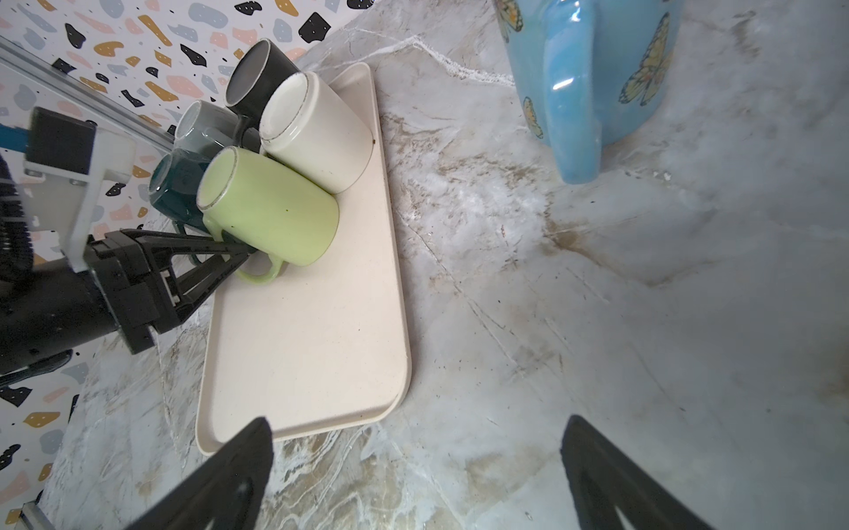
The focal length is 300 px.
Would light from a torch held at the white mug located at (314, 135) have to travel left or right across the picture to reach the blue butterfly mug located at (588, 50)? right
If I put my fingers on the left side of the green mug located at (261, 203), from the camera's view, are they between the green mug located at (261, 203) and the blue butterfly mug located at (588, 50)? no
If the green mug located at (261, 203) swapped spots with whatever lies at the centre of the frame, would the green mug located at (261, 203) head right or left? right
